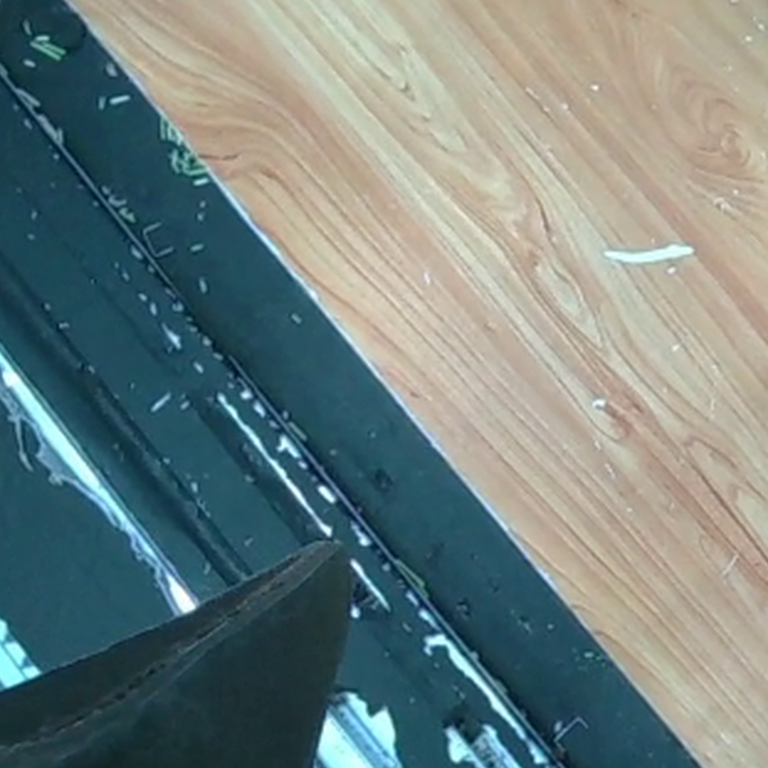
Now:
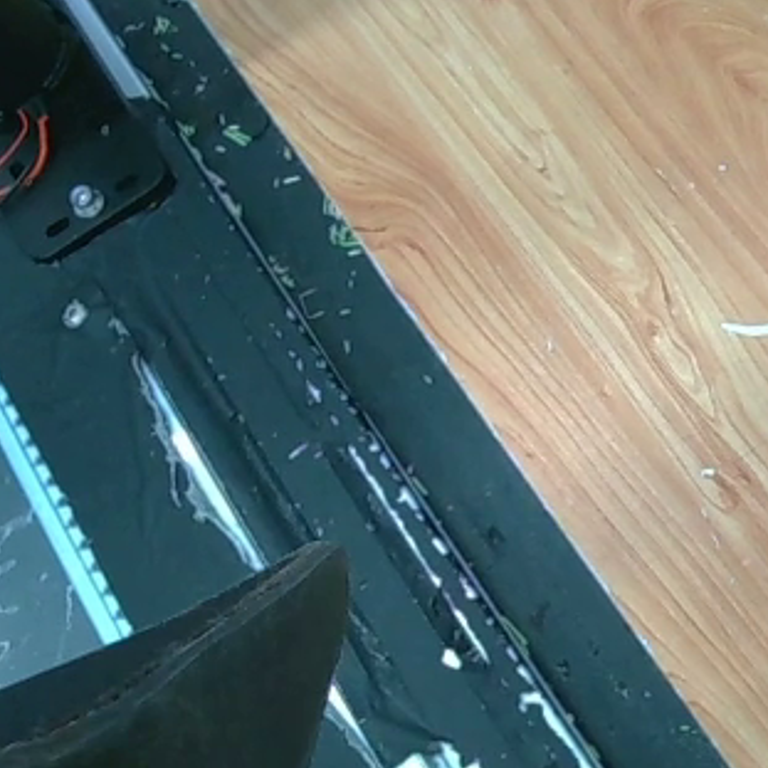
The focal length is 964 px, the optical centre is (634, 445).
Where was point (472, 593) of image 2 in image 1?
[366, 540]
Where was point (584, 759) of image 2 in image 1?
[493, 695]
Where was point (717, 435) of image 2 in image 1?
[605, 365]
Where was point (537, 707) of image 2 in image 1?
[442, 649]
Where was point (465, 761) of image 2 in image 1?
[373, 709]
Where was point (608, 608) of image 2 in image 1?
[506, 545]
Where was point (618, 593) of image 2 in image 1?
[516, 530]
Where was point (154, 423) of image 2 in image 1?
out of view
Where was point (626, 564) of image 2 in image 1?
[522, 500]
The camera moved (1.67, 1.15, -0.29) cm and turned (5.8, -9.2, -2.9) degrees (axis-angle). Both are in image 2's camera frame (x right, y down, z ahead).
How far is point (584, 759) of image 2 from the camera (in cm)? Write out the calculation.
Match in image 1: (493, 695)
Lens distortion: small
With the camera's turn undone = (493, 695) rotated by (-5.8, 9.2, 2.9) degrees = (632, 795)
Parallax in x = 632 - 584 = 48 px
Pixels from centre = 632 - 634 = -2 px
Depth = (focal length * move right - pixels from centre * move ahead) / parallax = (964 * 1.67 - (-2) * (-0.29)) / 48 = (1609.88 - 0.58) / 48 = 1609.3 / 48 = 33.5 cm
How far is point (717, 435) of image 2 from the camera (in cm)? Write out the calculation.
Match in image 1: (605, 365)
Lens distortion: small
With the camera's turn undone = (605, 365) rotated by (-5.8, 9.2, 2.9) degrees = (762, 465)
Parallax in x = 762 - 717 = 45 px
Pixels from centre = 762 - 634 = 128 px
Depth = (focal length * move right - pixels from centre * move ahead) / parallax = (964 * 1.67 - 128 * (-0.29)) / 45 = (1609.88 - (-37.12)) / 45 = 1647 / 45 = 36.6 cm
